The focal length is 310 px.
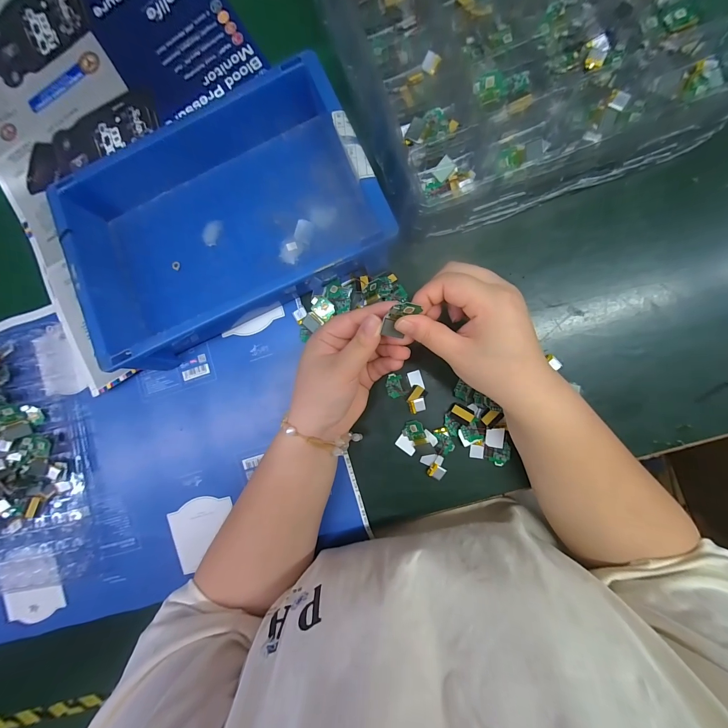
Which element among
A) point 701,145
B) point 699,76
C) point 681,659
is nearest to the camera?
point 681,659

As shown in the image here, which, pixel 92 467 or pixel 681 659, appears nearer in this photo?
pixel 681 659

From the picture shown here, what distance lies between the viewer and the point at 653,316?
0.308 m

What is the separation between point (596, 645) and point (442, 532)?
0.376ft

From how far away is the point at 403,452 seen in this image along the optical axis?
32.8 cm

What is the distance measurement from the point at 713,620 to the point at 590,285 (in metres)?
0.272

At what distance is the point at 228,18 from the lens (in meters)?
0.381

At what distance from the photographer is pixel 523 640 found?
174mm

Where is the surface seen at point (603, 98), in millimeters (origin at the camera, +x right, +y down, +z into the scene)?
(213, -236, 274)

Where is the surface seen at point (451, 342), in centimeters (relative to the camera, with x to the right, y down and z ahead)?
(6.5, -1.6, 22.9)

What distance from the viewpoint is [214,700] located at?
0.190 meters

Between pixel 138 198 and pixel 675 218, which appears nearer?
pixel 675 218

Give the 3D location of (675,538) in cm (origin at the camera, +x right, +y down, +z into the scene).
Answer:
(24.9, 14.0, 24.6)

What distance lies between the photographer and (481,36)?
0.293 metres

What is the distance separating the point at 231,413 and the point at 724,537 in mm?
750

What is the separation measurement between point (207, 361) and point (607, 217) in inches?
17.90

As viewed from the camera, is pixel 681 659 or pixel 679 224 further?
pixel 679 224

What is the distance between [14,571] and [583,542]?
619mm

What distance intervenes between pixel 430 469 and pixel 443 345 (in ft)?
0.502

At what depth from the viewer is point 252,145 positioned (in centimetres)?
35.2

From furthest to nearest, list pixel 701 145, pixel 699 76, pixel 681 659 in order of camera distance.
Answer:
pixel 701 145, pixel 699 76, pixel 681 659

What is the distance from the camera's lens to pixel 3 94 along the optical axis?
41.3 centimetres

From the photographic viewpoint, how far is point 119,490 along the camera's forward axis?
1.186 feet
